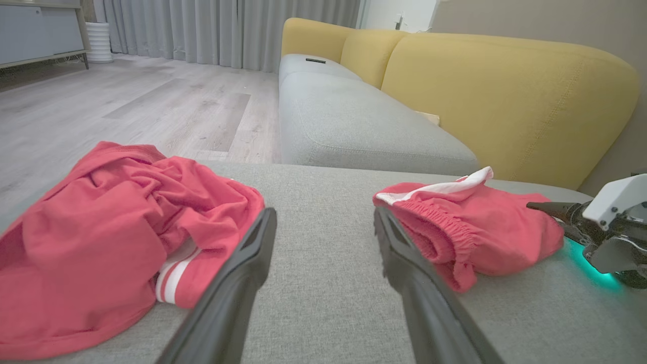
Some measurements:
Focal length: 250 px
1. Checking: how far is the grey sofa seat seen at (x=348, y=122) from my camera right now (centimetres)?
Around 71.1 cm
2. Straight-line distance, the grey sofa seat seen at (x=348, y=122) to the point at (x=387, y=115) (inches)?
Around 7.3 in
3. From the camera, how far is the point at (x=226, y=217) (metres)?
Around 0.219 m
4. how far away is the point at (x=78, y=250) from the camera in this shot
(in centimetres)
Around 14.3 cm
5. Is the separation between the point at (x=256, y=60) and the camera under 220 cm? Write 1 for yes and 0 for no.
0
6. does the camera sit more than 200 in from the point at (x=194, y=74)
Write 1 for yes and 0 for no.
0
